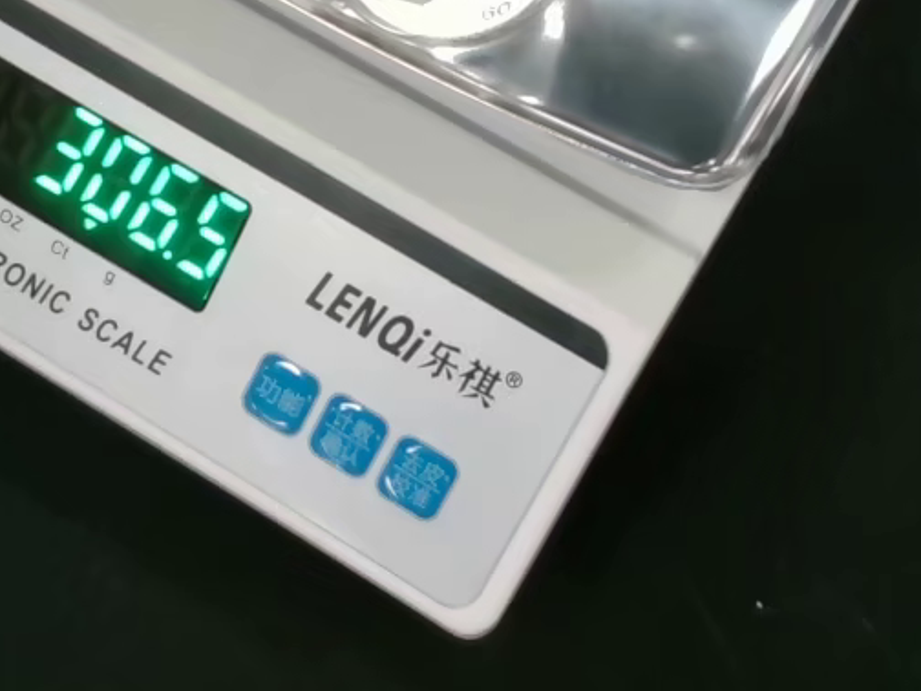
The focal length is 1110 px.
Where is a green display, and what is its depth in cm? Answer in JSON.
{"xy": [30, 143], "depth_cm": 23.4}
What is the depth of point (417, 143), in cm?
22.1
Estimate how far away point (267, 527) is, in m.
0.26
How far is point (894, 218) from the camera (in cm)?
28.7
